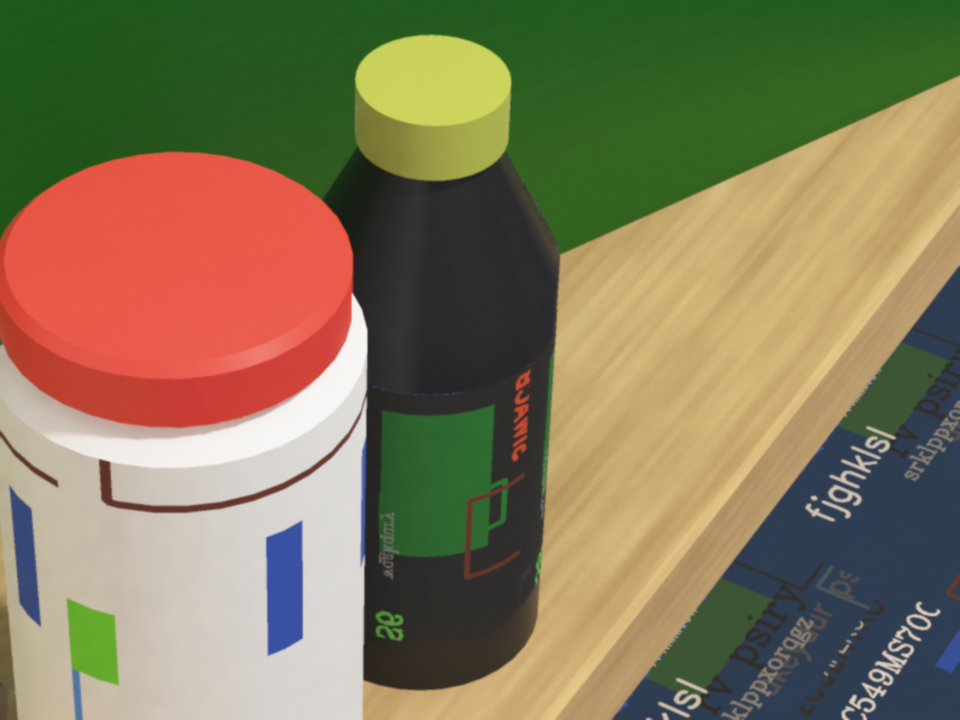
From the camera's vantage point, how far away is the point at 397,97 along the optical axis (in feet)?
1.986

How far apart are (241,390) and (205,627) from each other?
54 mm

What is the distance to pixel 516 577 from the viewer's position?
2.209 feet

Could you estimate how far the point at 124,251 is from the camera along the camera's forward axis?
22.18 inches

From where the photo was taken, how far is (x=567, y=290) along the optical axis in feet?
2.583

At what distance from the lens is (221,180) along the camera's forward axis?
1.903 feet

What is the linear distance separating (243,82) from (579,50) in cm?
10.0

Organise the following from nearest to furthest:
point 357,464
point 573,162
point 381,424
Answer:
point 357,464
point 381,424
point 573,162

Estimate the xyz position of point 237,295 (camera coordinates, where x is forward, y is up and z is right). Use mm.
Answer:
(555, 11, -42)

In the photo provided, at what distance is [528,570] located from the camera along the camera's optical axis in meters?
0.677

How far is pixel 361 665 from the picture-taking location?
2.055 feet

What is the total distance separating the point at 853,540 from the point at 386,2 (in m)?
1.037

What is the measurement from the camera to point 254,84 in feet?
2.288

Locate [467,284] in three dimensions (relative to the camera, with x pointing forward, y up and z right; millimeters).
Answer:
(617, 15, -2)

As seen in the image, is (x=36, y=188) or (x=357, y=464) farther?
(x=36, y=188)

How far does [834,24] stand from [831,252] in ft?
0.199

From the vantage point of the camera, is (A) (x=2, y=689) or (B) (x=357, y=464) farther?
(A) (x=2, y=689)
